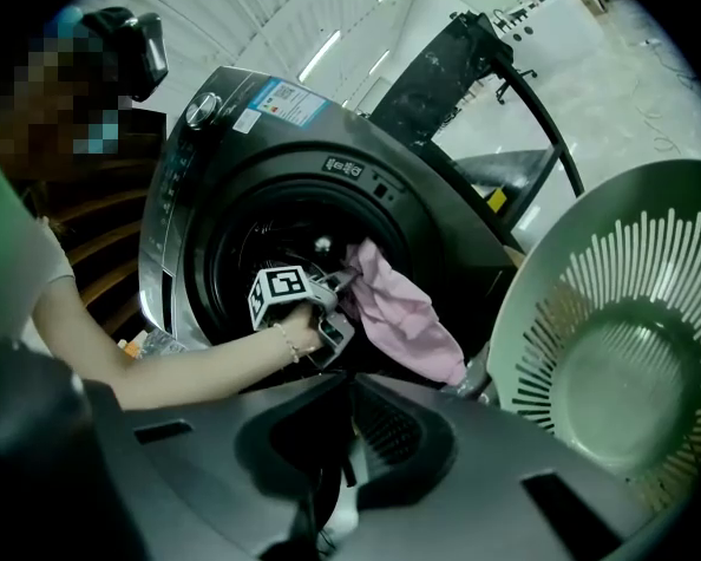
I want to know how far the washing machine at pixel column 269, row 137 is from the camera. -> 20.2 cm
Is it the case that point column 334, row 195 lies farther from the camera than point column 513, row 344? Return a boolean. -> true
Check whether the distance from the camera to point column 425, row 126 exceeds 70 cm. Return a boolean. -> false
